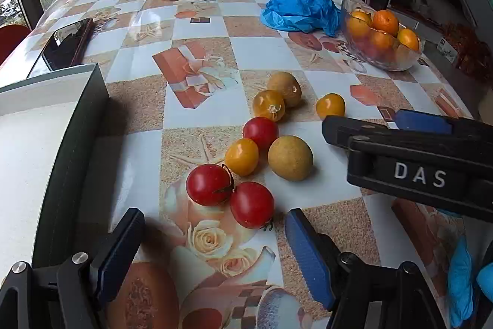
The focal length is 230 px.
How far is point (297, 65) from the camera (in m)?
0.209
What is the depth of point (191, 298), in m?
0.099
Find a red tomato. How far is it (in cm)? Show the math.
Position in the image: (252, 201)
Edges: (251, 181), (251, 228)
Size in the image = 228 − 181 = 47 px
Real size ≈ 2.4 cm
Distance = focal length × real size / size in the image = 230 × 2.4 / 47 = 11.7 cm
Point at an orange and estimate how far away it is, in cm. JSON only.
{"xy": [385, 20], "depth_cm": 20.3}
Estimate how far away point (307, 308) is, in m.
0.093
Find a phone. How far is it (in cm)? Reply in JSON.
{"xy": [63, 51], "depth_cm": 23.2}
